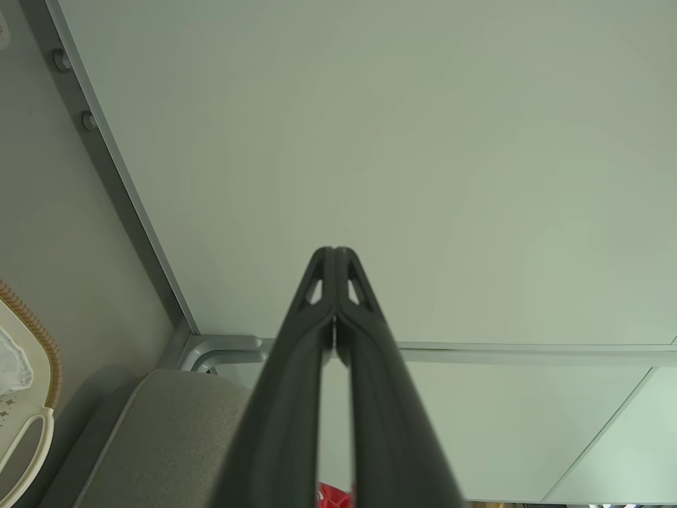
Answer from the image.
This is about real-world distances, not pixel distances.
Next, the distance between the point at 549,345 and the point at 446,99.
62.2 cm
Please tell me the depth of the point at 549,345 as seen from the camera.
82.4 cm
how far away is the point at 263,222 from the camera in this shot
67.0 cm
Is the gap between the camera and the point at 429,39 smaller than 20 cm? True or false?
False
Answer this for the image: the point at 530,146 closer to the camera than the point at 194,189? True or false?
True
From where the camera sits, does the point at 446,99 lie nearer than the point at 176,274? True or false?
True
